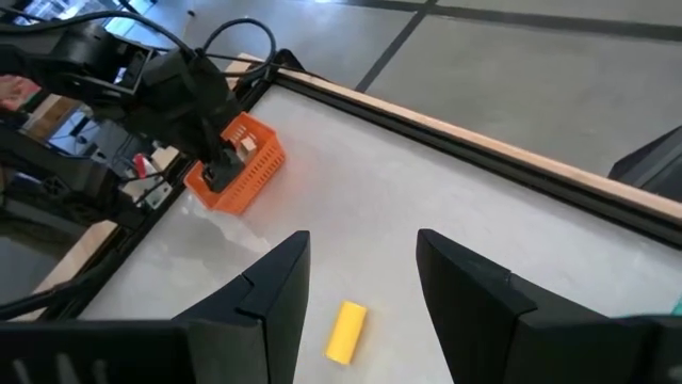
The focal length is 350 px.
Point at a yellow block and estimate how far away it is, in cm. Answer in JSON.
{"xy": [345, 331], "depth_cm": 37.7}
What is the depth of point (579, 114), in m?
1.27
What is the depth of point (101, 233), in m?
0.72
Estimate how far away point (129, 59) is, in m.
0.38
